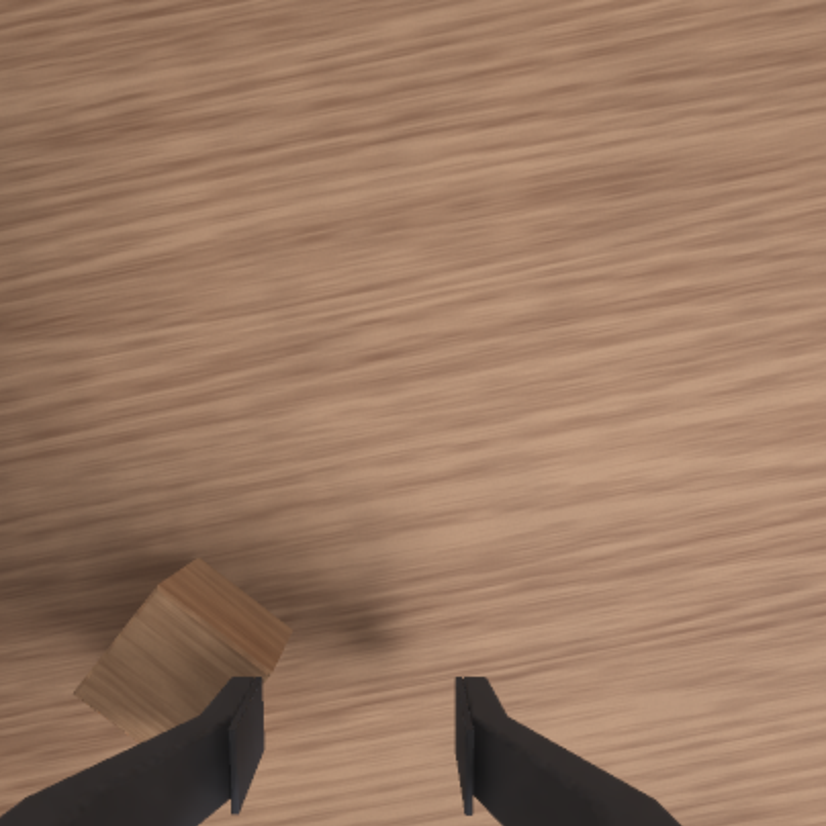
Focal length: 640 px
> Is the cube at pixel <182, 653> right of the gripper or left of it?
left
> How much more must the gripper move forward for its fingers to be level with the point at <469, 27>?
44 mm
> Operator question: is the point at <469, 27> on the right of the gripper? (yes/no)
yes
